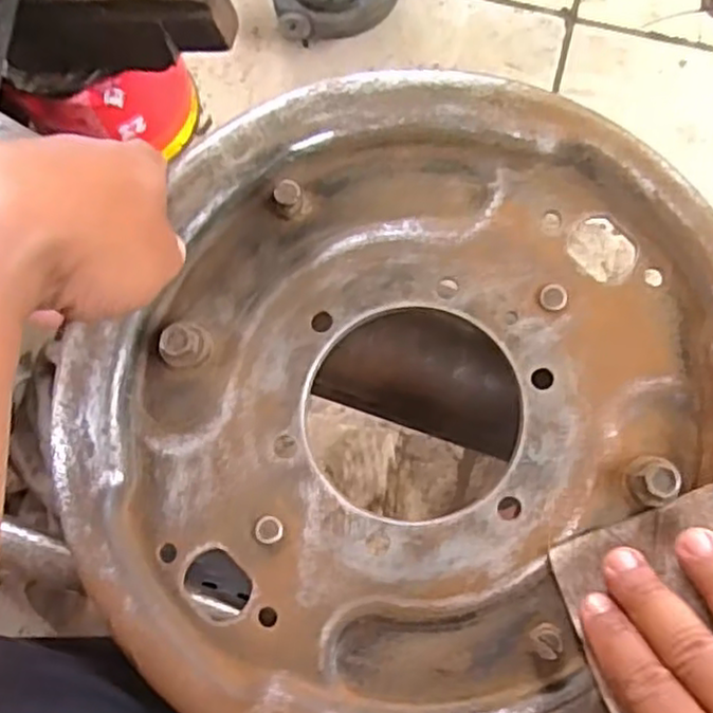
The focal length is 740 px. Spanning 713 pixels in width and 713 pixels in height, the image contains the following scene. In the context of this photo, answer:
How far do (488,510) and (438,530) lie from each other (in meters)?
0.023

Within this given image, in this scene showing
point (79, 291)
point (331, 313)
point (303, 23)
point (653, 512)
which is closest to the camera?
point (79, 291)

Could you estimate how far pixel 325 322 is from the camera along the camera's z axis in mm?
333

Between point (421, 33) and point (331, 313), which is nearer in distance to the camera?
point (331, 313)

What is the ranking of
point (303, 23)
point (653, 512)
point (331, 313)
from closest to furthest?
point (653, 512) → point (331, 313) → point (303, 23)

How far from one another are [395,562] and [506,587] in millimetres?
48

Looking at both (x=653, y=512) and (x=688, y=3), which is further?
(x=688, y=3)

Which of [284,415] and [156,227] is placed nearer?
[156,227]

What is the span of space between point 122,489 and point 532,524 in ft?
0.573

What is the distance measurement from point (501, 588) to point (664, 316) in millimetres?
136

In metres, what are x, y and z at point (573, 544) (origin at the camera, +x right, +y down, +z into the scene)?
(0.091, 0.078, 0.300)

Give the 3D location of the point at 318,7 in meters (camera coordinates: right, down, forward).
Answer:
(-0.035, -0.332, 0.755)

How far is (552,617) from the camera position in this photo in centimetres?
29.6

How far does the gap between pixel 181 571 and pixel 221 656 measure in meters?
0.039

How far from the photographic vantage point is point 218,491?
1.042ft

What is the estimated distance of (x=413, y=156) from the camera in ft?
1.135

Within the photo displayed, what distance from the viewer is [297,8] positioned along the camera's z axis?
0.758 metres

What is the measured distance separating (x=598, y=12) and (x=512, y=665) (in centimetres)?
71.4

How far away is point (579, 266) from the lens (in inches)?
12.83

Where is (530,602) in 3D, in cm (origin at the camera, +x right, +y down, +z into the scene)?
(7.3, 10.3, 29.8)

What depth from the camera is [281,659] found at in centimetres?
30.0

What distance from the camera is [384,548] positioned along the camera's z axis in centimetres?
30.6

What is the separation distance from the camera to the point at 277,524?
12.24 inches
